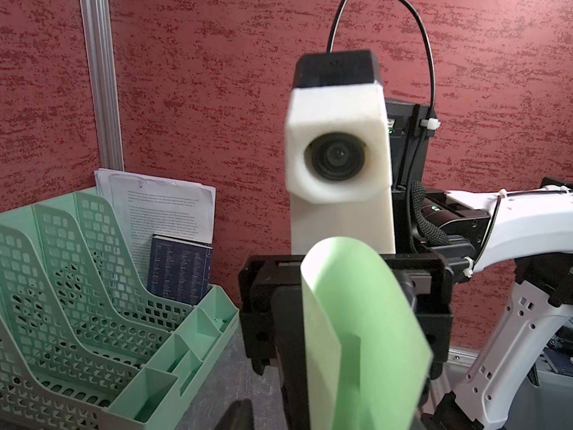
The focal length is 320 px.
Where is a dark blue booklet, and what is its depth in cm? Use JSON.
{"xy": [179, 259], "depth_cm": 69.7}
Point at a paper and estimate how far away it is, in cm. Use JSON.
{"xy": [156, 205], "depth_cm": 69.3}
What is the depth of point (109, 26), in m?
0.639
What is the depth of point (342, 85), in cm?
10.2
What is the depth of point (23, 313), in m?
0.534
